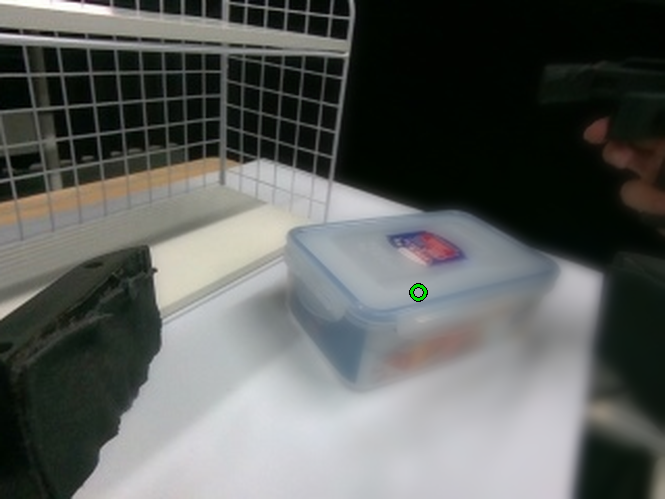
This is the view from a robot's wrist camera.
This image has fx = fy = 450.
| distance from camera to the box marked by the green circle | 288 millimeters |
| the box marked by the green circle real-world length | 198 millimeters |
